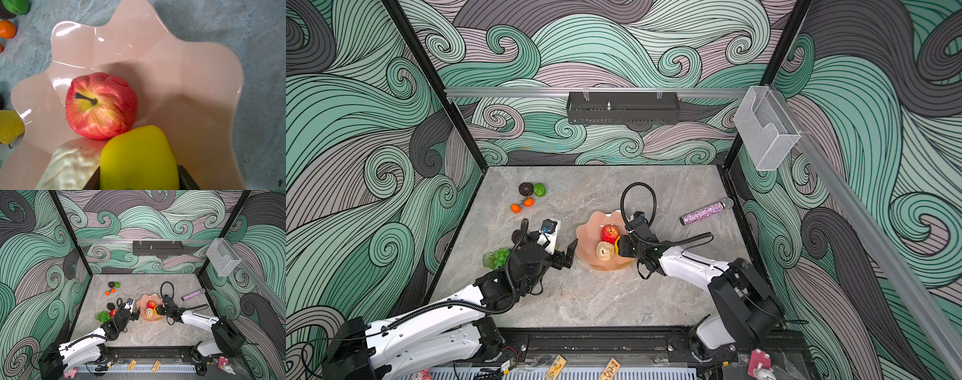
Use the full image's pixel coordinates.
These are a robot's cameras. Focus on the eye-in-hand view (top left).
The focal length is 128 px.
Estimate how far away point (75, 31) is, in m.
0.15
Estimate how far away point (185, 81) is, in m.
0.11
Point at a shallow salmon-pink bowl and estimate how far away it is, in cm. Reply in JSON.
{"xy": [189, 76], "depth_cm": 10.2}
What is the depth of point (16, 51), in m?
0.31
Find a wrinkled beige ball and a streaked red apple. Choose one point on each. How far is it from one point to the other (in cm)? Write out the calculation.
Wrinkled beige ball: pixel (63, 170), depth ~ 11.2 cm
Streaked red apple: pixel (101, 106), depth ~ 10.7 cm
Offset across the image ~ 6.4 cm
Depth offset = 11.2 - 10.7 = 0.5 cm
Distance = sqrt(offset across the image**2 + depth offset**2) = sqrt(6.4**2 + 0.5**2) = 6.4 cm
